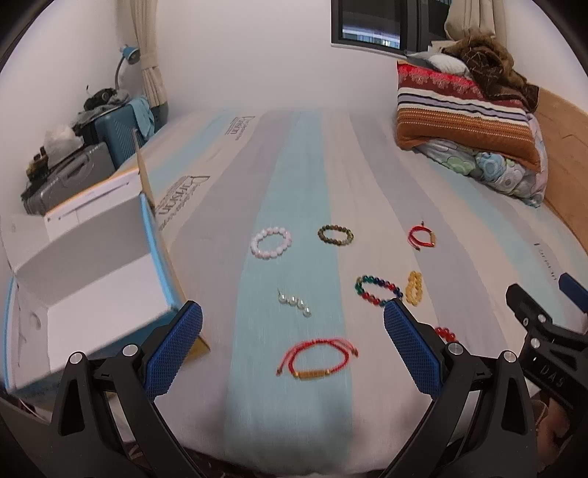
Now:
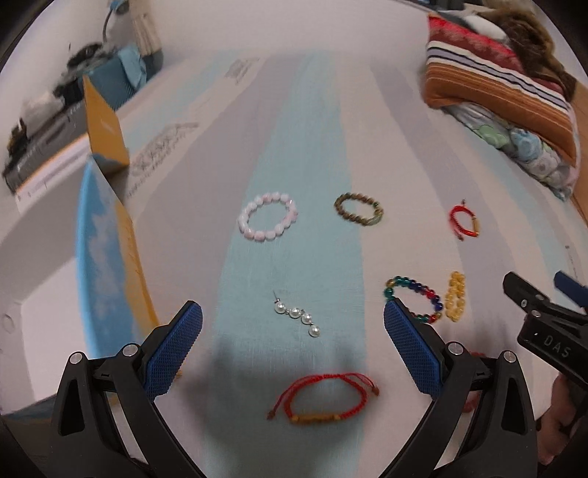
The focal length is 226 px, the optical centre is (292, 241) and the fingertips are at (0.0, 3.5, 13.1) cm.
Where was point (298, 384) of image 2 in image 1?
[297, 348]
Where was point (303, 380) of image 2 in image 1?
[300, 345]
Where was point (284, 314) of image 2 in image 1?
[285, 302]
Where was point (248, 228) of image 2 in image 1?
[258, 250]
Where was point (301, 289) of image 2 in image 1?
[296, 287]
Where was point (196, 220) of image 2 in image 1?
[219, 246]
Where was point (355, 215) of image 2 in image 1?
[332, 239]
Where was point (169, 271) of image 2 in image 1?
[200, 278]
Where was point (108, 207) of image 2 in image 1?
[156, 232]
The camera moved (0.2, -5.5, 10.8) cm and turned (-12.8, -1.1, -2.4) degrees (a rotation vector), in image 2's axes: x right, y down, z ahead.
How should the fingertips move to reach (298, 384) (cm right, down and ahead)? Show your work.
Same point in image 1: (297, 348)
Lens distortion: too large to triangulate
Estimated depth ≈ 17.1 cm
Right of the camera ≈ 0.5 cm
Down from the camera ≈ 12.5 cm
From the fingertips = (right, down, depth) − fingertips = (0.5, 12.5, 17.1) − (0.0, 3.5, 13.1) = (0.5, 9.0, 4.0) cm
Would the fingertips close on that exact spot? no
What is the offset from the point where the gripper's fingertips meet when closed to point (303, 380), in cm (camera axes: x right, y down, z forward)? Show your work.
Same point in image 1: (300, 345)
Lens distortion: too large to triangulate
Estimated depth ≈ 17.3 cm
Right of the camera ≈ 1.0 cm
Down from the camera ≈ 12.2 cm
From the fingertips = (right, down, depth) − fingertips = (1.0, 12.2, 17.3) − (0.0, 3.5, 13.1) = (1.0, 8.7, 4.2) cm
Would the fingertips close on that exact spot? no
